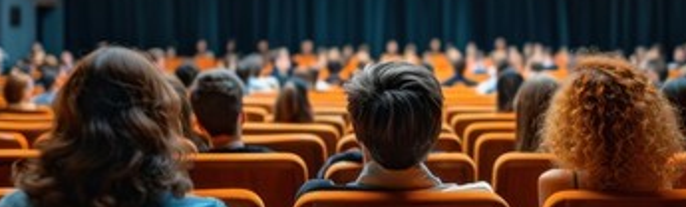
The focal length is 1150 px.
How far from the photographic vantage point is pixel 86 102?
221 centimetres

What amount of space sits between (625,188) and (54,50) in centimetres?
1888

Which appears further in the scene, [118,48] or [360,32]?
[360,32]

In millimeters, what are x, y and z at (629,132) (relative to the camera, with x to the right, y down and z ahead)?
(702, 71, 2783)

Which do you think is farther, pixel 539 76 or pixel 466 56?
pixel 466 56

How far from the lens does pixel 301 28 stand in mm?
21798

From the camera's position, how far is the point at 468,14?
70.8ft

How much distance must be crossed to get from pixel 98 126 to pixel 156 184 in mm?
152

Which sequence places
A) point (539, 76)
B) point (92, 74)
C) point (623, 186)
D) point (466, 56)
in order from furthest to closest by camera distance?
point (466, 56), point (539, 76), point (623, 186), point (92, 74)

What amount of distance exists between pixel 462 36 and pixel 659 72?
10929 mm

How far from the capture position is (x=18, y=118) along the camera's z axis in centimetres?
645

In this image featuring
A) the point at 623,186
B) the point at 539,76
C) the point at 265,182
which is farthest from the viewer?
the point at 539,76

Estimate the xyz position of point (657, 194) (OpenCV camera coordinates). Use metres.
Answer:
(0.72, 0.21, 2.61)

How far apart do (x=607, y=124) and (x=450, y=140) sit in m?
2.14

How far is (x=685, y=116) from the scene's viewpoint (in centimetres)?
434

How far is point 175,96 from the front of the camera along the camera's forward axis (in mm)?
2345

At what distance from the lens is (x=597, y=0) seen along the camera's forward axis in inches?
837

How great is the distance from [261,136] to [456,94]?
6007mm

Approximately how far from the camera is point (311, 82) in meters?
11.9

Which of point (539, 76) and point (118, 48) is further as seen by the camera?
point (539, 76)

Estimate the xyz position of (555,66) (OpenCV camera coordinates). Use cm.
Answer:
(307, -53, 1642)

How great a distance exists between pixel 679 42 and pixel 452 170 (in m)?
18.0

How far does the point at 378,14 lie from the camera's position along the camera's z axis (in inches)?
855
